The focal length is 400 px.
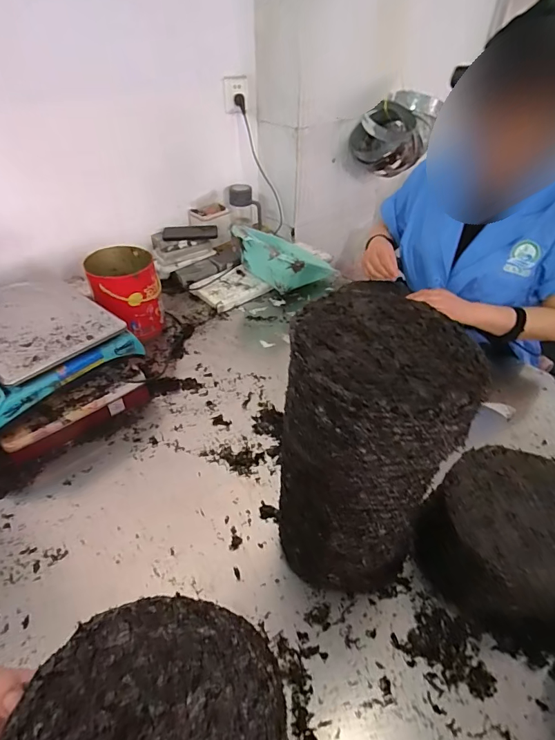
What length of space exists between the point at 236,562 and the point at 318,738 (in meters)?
0.225

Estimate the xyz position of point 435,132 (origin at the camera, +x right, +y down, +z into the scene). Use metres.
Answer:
(0.308, -0.462, 0.788)

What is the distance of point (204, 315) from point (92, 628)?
87.5 centimetres

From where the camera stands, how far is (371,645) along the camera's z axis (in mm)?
530

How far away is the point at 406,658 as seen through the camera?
1.700 feet

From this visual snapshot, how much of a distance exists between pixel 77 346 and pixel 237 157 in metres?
0.910

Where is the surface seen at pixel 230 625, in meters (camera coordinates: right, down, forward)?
(-0.040, 0.221, 0.351)

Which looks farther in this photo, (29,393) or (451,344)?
(29,393)

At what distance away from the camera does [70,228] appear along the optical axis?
1208 millimetres

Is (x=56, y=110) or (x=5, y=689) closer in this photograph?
(x=5, y=689)

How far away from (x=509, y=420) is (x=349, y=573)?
490 millimetres

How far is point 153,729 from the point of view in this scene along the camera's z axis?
292mm

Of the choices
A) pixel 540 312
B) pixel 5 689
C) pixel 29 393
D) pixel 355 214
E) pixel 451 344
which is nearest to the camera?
pixel 5 689

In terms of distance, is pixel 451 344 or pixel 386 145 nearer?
pixel 451 344

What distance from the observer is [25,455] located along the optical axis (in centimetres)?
74.8

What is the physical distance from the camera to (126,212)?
1.205 m

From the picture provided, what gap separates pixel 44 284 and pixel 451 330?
853 mm

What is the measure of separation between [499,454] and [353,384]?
35.7 cm

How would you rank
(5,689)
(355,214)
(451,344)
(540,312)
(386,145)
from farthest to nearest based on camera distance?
(355,214) → (386,145) → (540,312) → (451,344) → (5,689)

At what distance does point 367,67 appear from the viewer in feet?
4.046

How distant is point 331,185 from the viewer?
1314 millimetres

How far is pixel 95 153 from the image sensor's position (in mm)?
1031

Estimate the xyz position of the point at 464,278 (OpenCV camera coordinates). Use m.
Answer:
(0.412, -0.201, 0.891)
